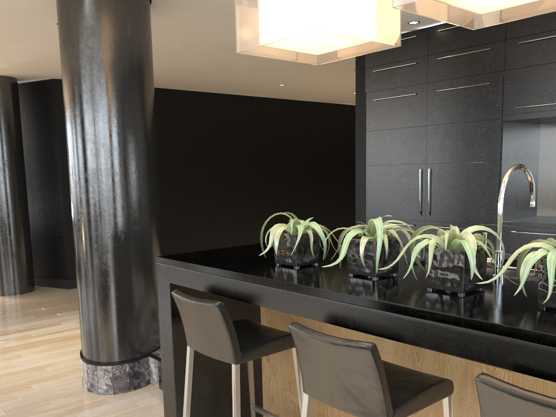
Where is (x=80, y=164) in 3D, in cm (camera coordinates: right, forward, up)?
(-129, 364, 28)

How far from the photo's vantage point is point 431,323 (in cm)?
162

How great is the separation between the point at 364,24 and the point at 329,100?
25.6 ft

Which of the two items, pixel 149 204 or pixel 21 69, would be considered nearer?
pixel 149 204

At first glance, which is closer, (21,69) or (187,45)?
(187,45)

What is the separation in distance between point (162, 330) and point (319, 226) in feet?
3.43

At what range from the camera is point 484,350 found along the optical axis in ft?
4.92

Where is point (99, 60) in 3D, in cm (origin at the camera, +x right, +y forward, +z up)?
(-113, 360, 93)

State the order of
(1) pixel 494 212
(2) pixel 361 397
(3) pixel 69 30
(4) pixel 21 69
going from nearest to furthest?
(2) pixel 361 397 < (3) pixel 69 30 < (1) pixel 494 212 < (4) pixel 21 69

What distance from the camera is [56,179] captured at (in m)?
7.32

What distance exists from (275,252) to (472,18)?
1.27m

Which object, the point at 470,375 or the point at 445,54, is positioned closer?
the point at 470,375

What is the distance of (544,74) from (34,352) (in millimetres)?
4692

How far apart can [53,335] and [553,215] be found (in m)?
4.73

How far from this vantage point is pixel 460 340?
155 cm

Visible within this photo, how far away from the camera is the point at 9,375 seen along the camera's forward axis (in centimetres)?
411

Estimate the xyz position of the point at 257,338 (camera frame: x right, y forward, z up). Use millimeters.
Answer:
(-93, 2481, -588)

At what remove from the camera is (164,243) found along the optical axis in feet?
27.3

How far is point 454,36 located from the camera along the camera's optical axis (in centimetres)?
496

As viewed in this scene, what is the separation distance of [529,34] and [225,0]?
2.35 metres

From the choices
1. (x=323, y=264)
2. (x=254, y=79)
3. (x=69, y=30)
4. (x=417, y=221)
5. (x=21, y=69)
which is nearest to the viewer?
(x=323, y=264)

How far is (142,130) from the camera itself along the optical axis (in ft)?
12.6

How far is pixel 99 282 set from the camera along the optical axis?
3668 mm
